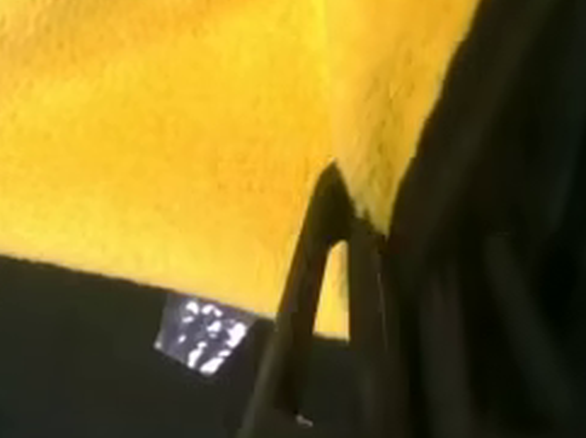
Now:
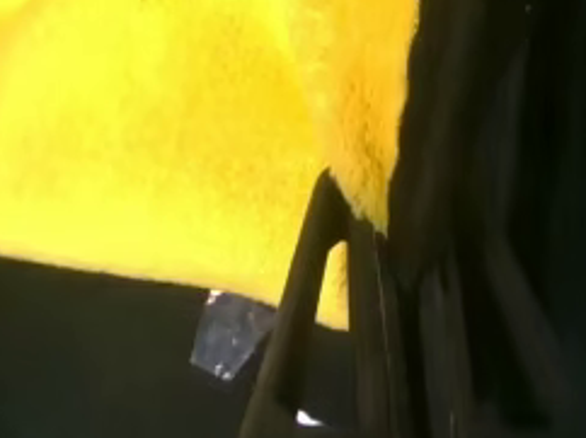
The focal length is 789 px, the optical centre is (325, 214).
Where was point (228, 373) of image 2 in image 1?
[207, 366]
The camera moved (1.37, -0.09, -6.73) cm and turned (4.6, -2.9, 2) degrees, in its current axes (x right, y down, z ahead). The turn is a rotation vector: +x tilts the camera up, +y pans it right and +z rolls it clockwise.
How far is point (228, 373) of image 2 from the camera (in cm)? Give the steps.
In image 1: (207, 366)
Lens distortion: small
Corrected for the turn = (207, 366) rotated by (-4.6, 2.9, -2) degrees = (252, 435)
Parallax in y = 435 - 373 = 62 px
Pixels from centre = 435 - 214 = 221 px
Depth = (focal length * move down - pixels from centre * move ahead) / parallax = (789 * (-0.09) - 221 * (-6.73)) / 62 = (-71.01 - (-1487.33)) / 62 = 1416.32 / 62 = 22.8 cm
